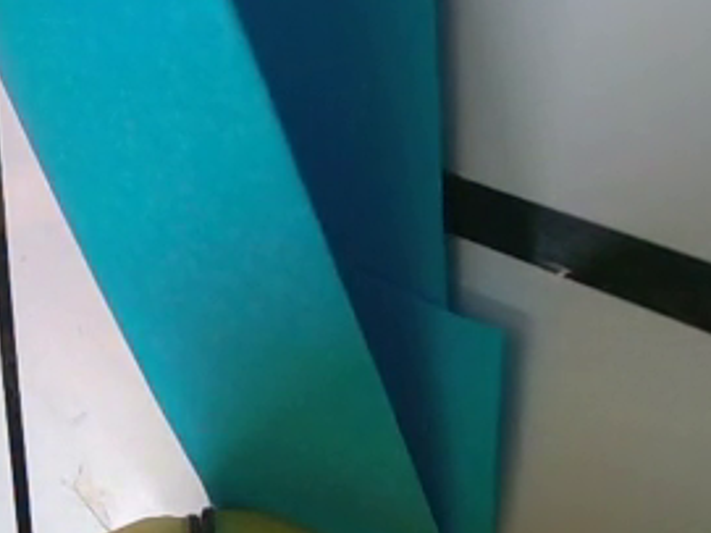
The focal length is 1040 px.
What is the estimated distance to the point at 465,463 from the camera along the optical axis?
0.241 feet

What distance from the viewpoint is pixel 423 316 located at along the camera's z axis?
0.071 m

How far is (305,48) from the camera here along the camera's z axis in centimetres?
6.6

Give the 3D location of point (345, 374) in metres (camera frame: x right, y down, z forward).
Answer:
(-0.001, 0.008, 0.075)

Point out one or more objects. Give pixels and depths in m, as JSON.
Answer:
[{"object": "folded teal layers", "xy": [211, 24], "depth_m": 0.067}]

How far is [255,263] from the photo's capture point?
0.076 m

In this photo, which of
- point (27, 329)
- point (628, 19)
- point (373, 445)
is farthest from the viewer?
point (27, 329)

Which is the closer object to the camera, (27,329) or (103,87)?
(103,87)

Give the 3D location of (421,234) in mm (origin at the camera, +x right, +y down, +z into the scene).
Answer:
(4, -2, 69)

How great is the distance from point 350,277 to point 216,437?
0.95 inches

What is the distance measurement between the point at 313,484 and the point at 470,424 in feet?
0.057

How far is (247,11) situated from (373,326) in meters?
0.023

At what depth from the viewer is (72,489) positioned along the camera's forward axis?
119 millimetres

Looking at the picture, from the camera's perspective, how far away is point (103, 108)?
0.077 meters

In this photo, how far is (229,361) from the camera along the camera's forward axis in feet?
0.272

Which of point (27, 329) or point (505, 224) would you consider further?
point (27, 329)

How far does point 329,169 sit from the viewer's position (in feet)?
0.227

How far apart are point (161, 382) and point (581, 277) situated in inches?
1.61
